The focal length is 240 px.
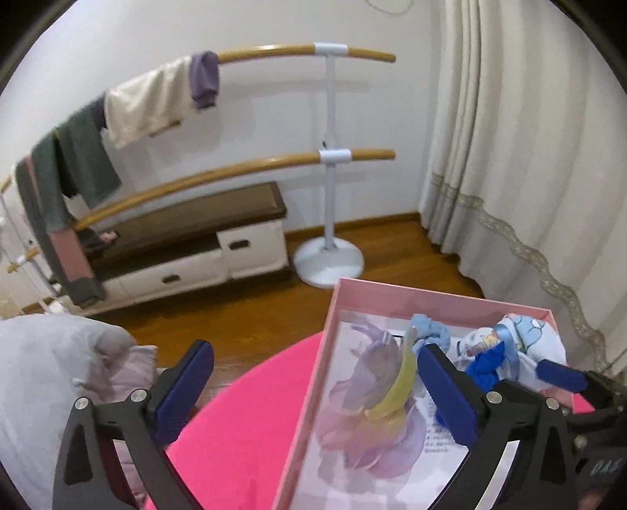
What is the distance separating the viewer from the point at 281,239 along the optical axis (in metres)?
1.04

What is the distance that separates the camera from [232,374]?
0.97 meters

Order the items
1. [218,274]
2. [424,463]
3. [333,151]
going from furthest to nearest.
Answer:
1. [218,274]
2. [333,151]
3. [424,463]

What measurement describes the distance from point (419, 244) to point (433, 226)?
15.9 cm

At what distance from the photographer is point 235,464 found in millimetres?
162

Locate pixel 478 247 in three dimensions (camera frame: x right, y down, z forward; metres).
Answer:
(0.855, -0.138, 1.058)

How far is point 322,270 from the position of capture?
4.284ft

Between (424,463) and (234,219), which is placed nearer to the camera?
(424,463)

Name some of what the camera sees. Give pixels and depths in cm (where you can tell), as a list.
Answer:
- two-bar wooden rack [274, 165]: 83.9 cm
- scrunchie [376, 408]
- low cabinet bench [204, 243]: 99.1 cm
- cream curtain [529, 157]

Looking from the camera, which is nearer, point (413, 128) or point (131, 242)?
point (131, 242)

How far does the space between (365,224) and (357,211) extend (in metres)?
0.13

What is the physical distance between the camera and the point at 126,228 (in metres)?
1.03

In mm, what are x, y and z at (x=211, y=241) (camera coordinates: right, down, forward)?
(-446, -139, 995)

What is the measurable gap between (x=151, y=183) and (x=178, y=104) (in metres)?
0.57

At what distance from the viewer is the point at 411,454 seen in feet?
0.53

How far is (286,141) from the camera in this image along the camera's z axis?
3.528 feet

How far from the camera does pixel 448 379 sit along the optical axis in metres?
0.08

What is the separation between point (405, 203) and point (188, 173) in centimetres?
136.6
